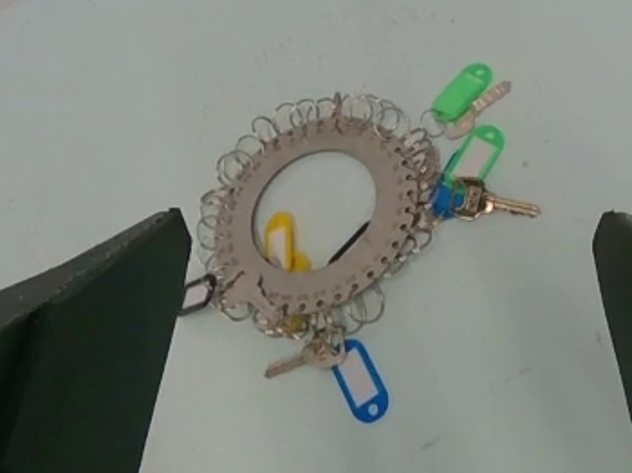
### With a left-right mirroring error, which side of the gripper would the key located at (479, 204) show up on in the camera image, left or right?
Left.

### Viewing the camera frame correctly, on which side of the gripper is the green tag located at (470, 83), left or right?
Right.

